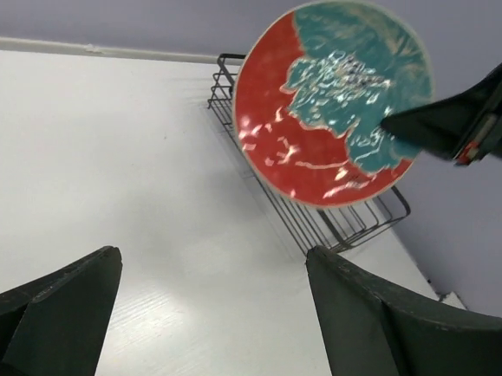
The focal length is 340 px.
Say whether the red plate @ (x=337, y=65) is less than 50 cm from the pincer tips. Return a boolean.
true
